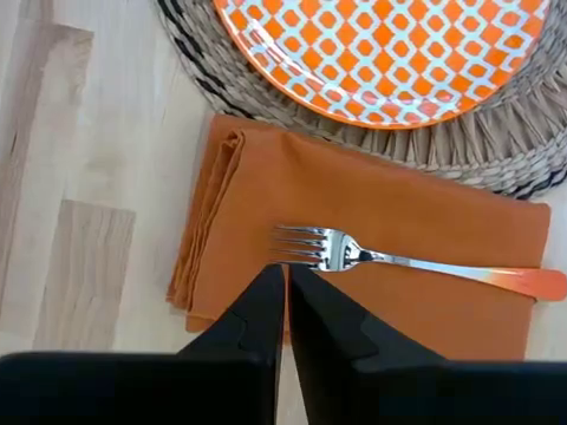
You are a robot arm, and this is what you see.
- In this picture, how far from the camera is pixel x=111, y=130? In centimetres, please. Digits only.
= 20.0
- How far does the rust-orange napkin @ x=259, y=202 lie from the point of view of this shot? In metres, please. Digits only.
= 0.193
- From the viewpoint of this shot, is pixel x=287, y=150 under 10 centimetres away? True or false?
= False.
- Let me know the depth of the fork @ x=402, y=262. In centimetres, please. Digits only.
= 21.4
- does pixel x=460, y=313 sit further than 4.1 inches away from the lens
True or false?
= True.
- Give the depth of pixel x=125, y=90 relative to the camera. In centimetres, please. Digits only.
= 20.2
